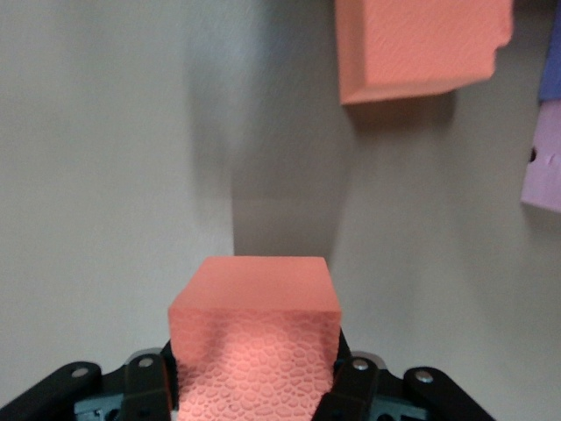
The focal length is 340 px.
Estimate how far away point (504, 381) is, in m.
0.240
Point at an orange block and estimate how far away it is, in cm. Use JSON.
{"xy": [256, 320], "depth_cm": 11.0}
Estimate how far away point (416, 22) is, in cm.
13.3
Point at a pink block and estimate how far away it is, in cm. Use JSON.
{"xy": [542, 181], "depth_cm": 19.5}
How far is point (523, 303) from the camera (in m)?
0.226
